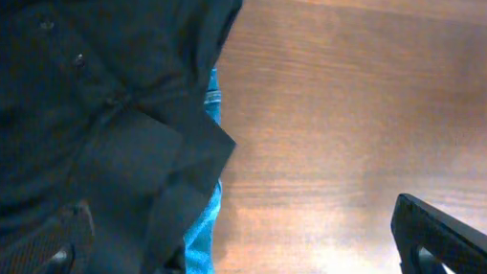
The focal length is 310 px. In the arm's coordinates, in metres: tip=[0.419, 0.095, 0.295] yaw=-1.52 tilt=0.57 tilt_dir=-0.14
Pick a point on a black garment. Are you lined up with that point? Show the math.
Black garment: at (75, 121)
Spot straight below the gripper: (218, 161)
Offset right in the image ≈ -0.106 m
Offset up in the image ≈ 0.032 m
Image right, in the arm's axes = (cos(yaw), sin(yaw)) = (cos(-1.52), sin(-1.52)) = (0.051, -0.999)
Image up, in the arm's axes = (-sin(yaw), cos(yaw)) = (0.999, 0.051)
Move = offset right × image right + offset up × image up = -0.106 × (0.051, -0.999) + 0.032 × (0.999, 0.051) = (0.027, 0.108) m
Goal = tip + move = (0.419, 0.095) + (0.027, 0.108) = (0.446, 0.203) m
Distance to move = √(0.027² + 0.108²) = 0.111 m
Lined up (within 0.02 m)? 0.111 ≥ 0.02, so no
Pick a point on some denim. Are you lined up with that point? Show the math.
Denim: at (198, 237)
Spot straight below the gripper: (218, 161)
Offset right in the image ≈ -0.017 m
Offset up in the image ≈ -0.087 m
Image right, in the arm's axes = (cos(yaw), sin(yaw)) = (cos(-1.52), sin(-1.52)) = (0.051, -0.999)
Image up, in the arm's axes = (-sin(yaw), cos(yaw)) = (0.999, 0.051)
Move = offset right × image right + offset up × image up = -0.017 × (0.051, -0.999) + (-0.087) × (0.999, 0.051) = (-0.088, 0.013) m
Goal = tip + move = (0.419, 0.095) + (-0.088, 0.013) = (0.331, 0.108) m
Distance to move = √((-0.088)² + 0.013²) = 0.089 m
Lined up (within 0.02 m)? 0.089 ≥ 0.02, so no
